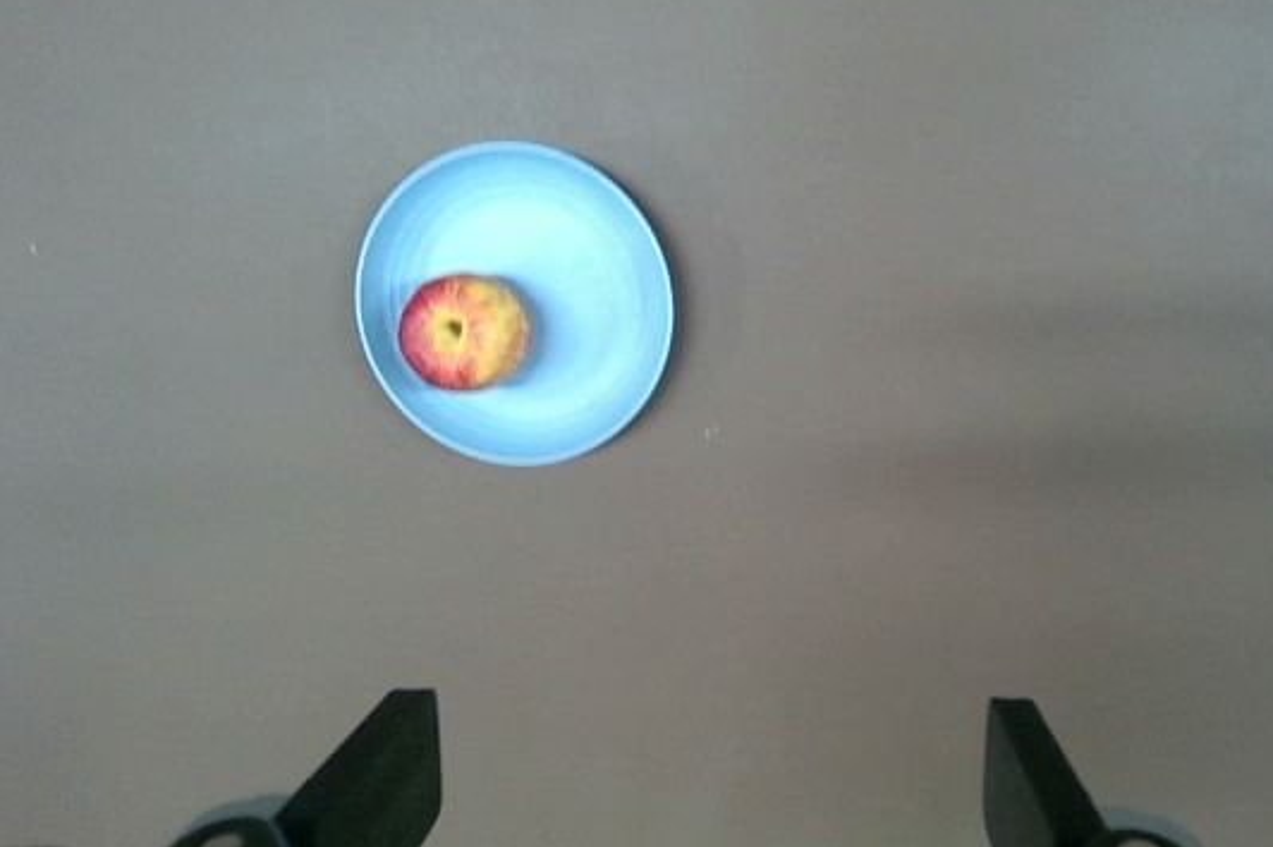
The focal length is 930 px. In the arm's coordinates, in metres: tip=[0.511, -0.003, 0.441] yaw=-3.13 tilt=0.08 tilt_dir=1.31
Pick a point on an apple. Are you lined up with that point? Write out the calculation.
Apple: at (465, 328)
Where the gripper would land: (773, 381)
Error right in the image ≈ -0.177 m
Error up in the image ≈ 0.043 m
Image right, in the arm's axes = (cos(yaw), sin(yaw)) = (cos(-3.13), sin(-3.13)) = (-1.000, -0.012)
Image up, in the arm's axes = (-sin(yaw), cos(yaw)) = (0.012, -1.000)
Move = error right × image right + error up × image up = -0.177 × (-1.000, -0.012) + 0.043 × (0.012, -1.000) = (0.178, -0.041) m
Target = tip + move = (0.511, -0.003) + (0.178, -0.041) = (0.689, -0.044) m
Distance to move = √(0.178² + (-0.041)²) = 0.183 m
Lined up (within 0.02 m)? 0.183 ≥ 0.02, so no
